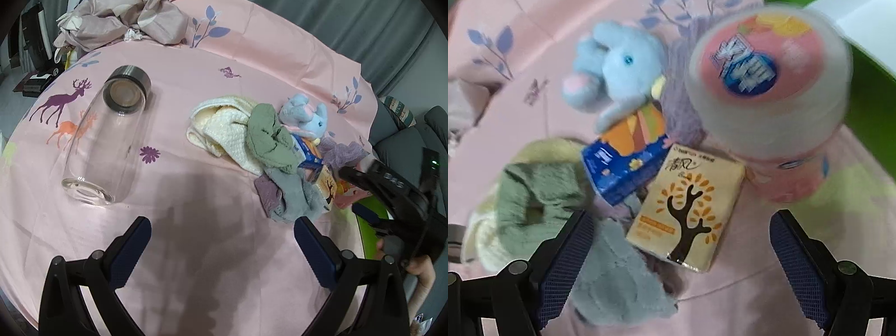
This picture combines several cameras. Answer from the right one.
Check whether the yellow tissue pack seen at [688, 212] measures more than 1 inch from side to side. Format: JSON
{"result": true}
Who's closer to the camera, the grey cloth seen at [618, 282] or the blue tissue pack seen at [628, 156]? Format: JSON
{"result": "grey cloth"}
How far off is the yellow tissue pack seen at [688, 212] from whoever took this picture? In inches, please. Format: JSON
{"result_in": 6.0}
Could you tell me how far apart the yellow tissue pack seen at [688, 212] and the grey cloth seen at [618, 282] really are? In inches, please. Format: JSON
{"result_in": 2.8}
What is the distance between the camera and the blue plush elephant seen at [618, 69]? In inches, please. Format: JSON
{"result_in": 8.3}
